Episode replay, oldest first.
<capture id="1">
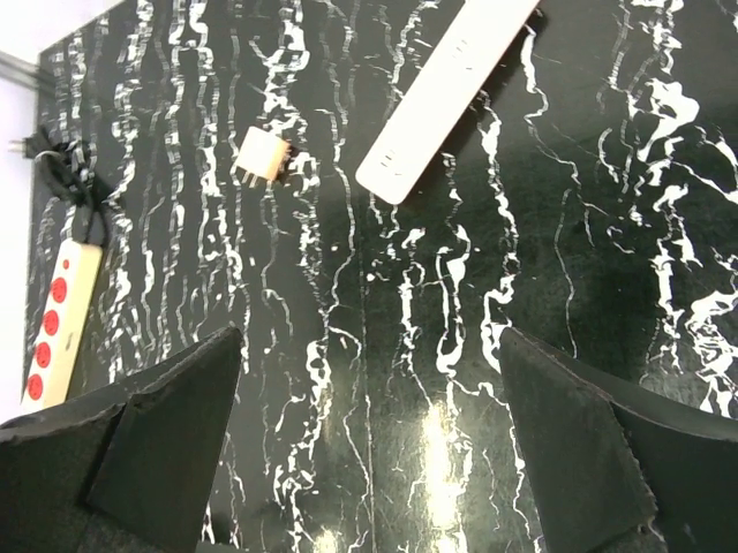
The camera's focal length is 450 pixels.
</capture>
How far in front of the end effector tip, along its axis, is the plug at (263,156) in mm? Looks like 304 millimeters.
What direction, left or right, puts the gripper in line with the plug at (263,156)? Left, as far as I can tell.
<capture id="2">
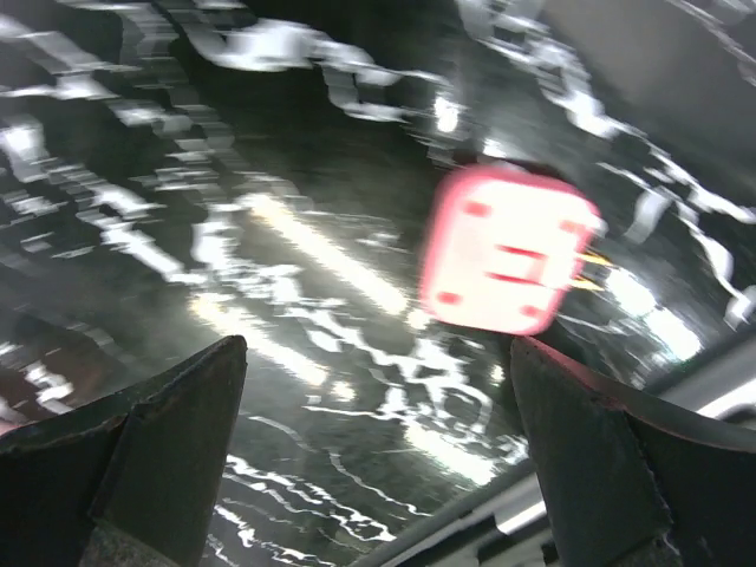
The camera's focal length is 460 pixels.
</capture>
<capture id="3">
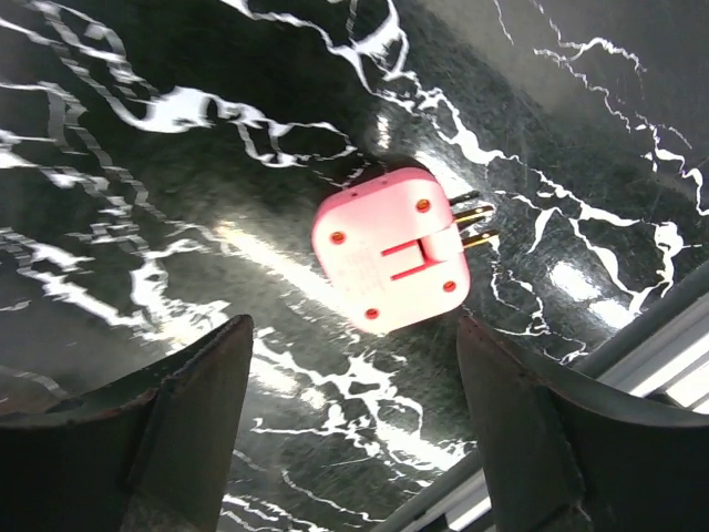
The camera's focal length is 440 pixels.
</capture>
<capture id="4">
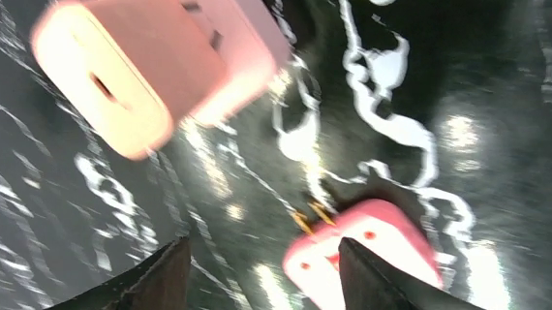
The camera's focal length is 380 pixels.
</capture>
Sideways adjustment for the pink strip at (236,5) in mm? About 8 millimeters left, I think.
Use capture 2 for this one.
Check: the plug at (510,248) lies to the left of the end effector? no
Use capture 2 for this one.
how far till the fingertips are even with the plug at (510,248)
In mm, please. About 46 millimeters along the axis.
